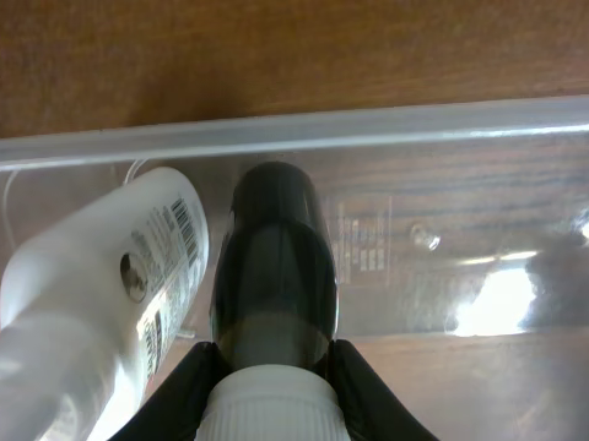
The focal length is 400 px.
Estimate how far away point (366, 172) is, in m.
0.180
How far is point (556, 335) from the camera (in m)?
0.205
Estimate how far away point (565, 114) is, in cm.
17.0
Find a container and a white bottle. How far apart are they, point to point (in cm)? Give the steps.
Container: at (495, 200), depth ≈ 18.3 cm
White bottle: at (102, 277), depth ≈ 9.7 cm
Gap across the image ≈ 14.5 cm
Depth gap = 18.3 - 9.7 = 8.6 cm
Total distance = sqrt(gap across the image^2 + depth gap^2) = sqrt(14.5^2 + 8.6^2) = 16.9 cm
